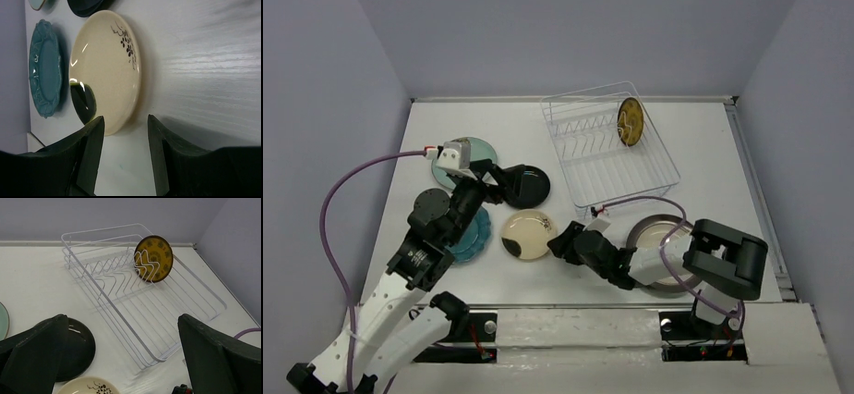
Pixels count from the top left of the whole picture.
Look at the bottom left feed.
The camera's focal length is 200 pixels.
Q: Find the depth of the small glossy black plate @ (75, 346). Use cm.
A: 45.2cm
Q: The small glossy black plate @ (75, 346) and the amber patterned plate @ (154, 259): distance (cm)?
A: 36.5cm
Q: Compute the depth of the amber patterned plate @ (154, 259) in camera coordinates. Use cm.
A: 64.8cm
